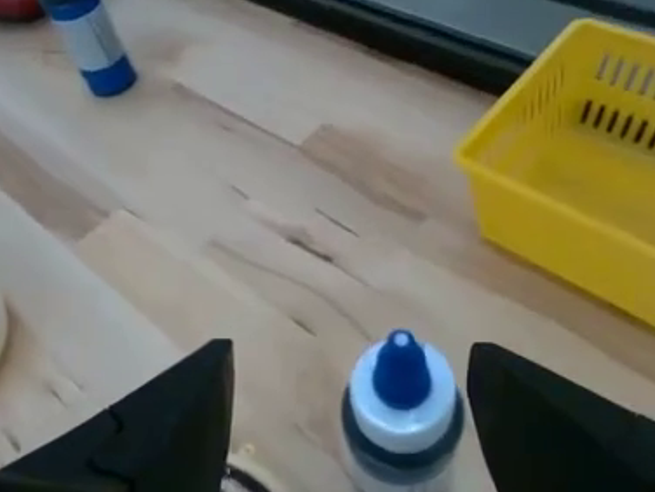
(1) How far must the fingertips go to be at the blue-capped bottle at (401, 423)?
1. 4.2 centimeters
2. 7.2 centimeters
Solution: 1. 4.2 centimeters
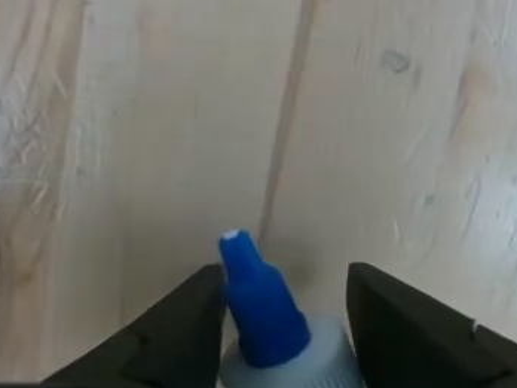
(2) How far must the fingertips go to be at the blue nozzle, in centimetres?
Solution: 2.1 centimeters
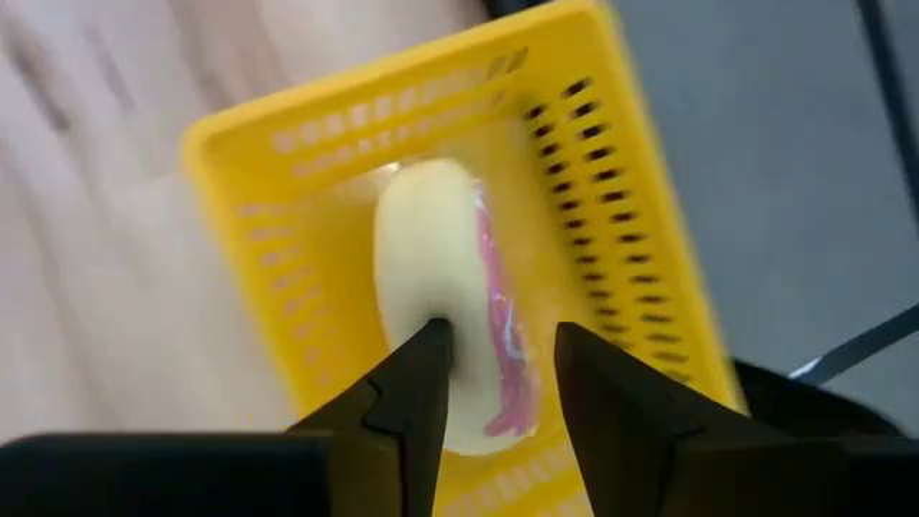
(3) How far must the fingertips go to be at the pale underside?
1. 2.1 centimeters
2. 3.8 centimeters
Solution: 1. 2.1 centimeters
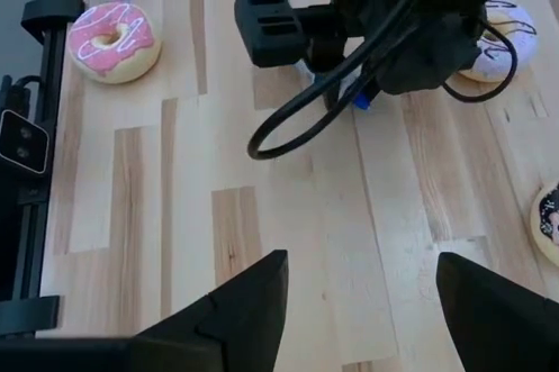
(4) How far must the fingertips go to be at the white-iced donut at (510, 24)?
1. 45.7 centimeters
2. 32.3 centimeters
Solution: 2. 32.3 centimeters
